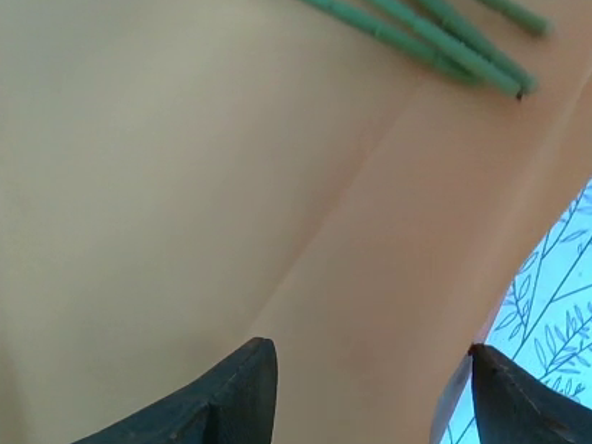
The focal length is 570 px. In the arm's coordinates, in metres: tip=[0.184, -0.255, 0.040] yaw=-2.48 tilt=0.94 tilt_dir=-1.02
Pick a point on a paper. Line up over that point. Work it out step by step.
Paper: at (172, 195)
Spot straight below the gripper: (360, 347)
Error right in the image ≈ -0.058 m
Error up in the image ≈ 0.046 m
Image right, in the arm's axes = (cos(yaw), sin(yaw)) = (cos(-2.48), sin(-2.48)) = (-0.789, -0.614)
Image up, in the arm's axes = (-sin(yaw), cos(yaw)) = (0.614, -0.789)
Move = error right · image right + error up · image up = -0.058 · (-0.789, -0.614) + 0.046 · (0.614, -0.789) = (0.074, -0.001) m
Target = tip + move = (0.184, -0.255) + (0.074, -0.001) = (0.258, -0.256) m
Length of the move = √(0.074² + (-0.001)²) = 0.074 m
Lined up already (within 0.02 m)? 0.074 ≥ 0.02, so no
